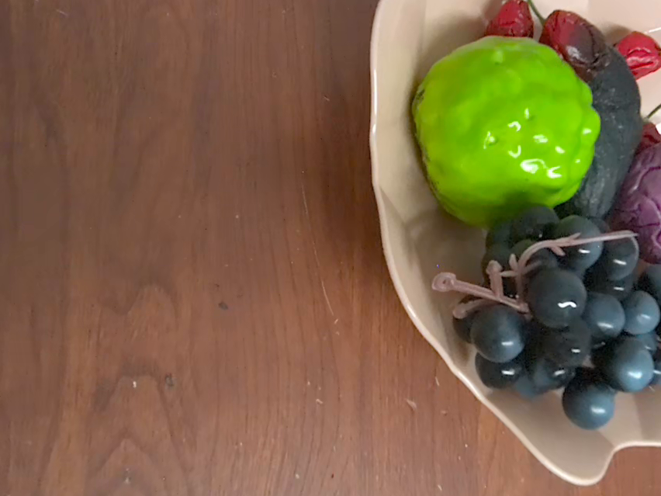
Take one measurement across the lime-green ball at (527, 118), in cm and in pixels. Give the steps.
Actual span: about 7.4 cm
Edges: (420, 151), (590, 100)
Span in pixels = sqrt((590 - 420)^2 + (151 - 100)^2) = 177 px
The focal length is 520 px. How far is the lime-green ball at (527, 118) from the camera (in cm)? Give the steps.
Depth = focal length * actual span / span in pixels = 520 * 7.4 / 177 = 21.7 cm
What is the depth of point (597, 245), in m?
0.192
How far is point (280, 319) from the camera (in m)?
0.232
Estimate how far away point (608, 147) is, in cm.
25.6
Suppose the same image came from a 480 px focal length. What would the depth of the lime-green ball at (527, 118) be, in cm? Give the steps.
Depth = focal length * actual span / span in pixels = 480 * 7.4 / 177 = 20.1 cm
